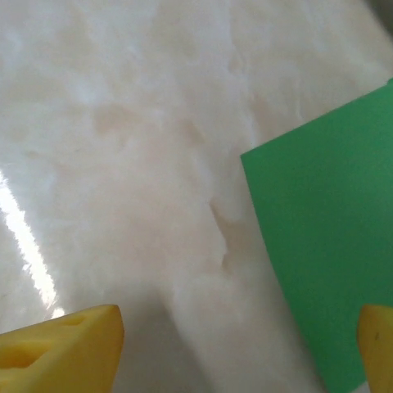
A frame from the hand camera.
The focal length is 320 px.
how far is the green sheet at x=386, y=214 off the gripper centerline, left or right in cm?
Answer: 5.0 cm to the right
End effector frame, image vertical: up or down toward the green sheet at x=386, y=214?
Answer: Up
How far forward along the gripper's pointing direction does the green sheet at x=386, y=214 sit relative to the gripper's fingertips in cm?
Answer: Roughly 2.8 cm
